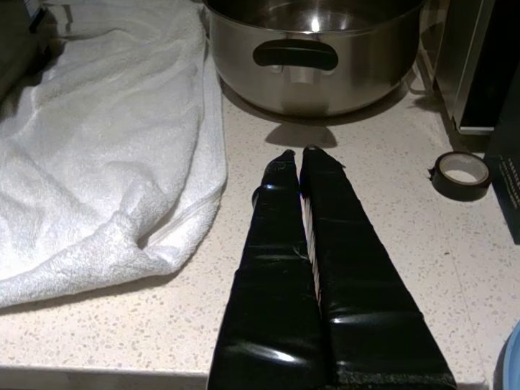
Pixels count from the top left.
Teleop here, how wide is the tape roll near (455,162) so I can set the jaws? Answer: 51 millimetres.
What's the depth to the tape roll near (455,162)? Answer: 447 millimetres.
